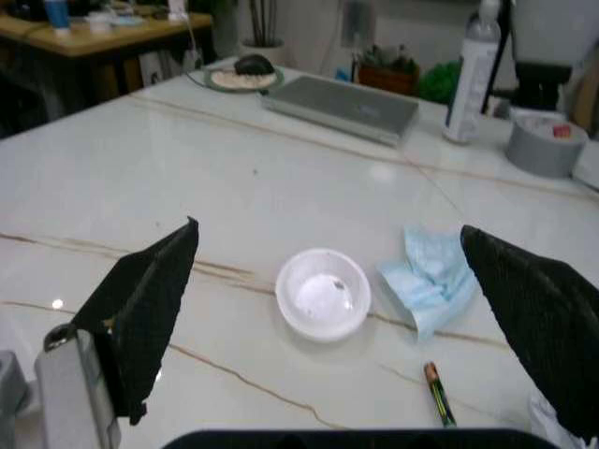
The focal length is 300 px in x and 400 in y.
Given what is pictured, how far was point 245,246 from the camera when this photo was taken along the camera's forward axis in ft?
1.206

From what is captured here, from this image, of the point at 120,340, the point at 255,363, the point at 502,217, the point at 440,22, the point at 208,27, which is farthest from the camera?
the point at 440,22

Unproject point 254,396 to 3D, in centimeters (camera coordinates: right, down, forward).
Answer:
(-3.4, 10.2, 24.8)

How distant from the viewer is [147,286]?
3.17 inches

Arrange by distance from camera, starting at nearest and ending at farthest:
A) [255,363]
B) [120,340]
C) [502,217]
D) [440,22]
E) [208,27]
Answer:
1. [120,340]
2. [255,363]
3. [502,217]
4. [208,27]
5. [440,22]

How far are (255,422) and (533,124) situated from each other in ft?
1.864

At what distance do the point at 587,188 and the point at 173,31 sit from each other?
161.4 centimetres

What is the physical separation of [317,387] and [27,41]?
163.7 cm

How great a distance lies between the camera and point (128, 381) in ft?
0.236

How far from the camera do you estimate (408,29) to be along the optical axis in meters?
2.092

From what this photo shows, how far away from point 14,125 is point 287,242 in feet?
7.076

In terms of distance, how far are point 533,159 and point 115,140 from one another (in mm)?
721

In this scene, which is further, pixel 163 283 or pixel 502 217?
pixel 502 217

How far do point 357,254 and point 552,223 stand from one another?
28.2 cm

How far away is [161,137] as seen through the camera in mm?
566

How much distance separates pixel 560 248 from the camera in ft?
1.224

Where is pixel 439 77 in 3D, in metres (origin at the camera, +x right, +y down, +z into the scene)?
(0.885, -0.705, 1.850)

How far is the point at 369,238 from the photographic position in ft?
1.250

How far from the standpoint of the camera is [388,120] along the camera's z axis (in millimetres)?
579

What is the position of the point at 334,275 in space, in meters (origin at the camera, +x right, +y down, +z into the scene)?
(0.042, 0.038, 0.333)

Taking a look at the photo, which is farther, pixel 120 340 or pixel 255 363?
pixel 255 363

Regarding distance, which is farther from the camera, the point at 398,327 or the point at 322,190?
the point at 322,190

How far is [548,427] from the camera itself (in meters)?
0.203
